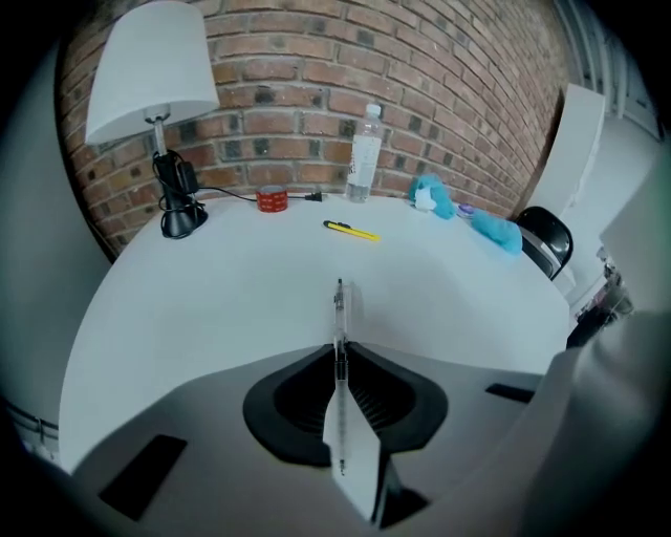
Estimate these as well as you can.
Q1. Is it more than 37 centimeters from the camera to pixel column 373, row 229?
A1. nope

Q2. Does pixel column 253, row 176 appear deeper in the image than pixel column 373, row 407?
A2. yep

Q3. Between pixel column 201, row 299 and pixel column 315, row 160, which is at greater depth? Reply in plain English.
A3. The more distant is pixel column 315, row 160.

Q4. Distance, pixel column 201, row 299 to pixel column 315, row 160, in cm? Reply in plain English.
A4. Around 36.5 centimeters, point to point.

Q5. Next, the distance between pixel column 373, row 229 and pixel column 373, row 407. I need it in cm. Reply in plain English.
A5. Straight line: 27.3 centimeters.

Q6. Say how far pixel column 253, row 176 is from pixel column 475, row 302. I need it in cm. Reply in plain English.
A6. 50.5 centimeters or so.

Q7. How far off is pixel column 475, row 302 from whoever took this picture, in cm? Reply in plain English.
A7. About 19.3 centimeters from the camera.

Q8. Give me the depth of pixel column 269, row 237. I need it in cm. Reply in plain English.
A8. Around 23.4 centimeters.

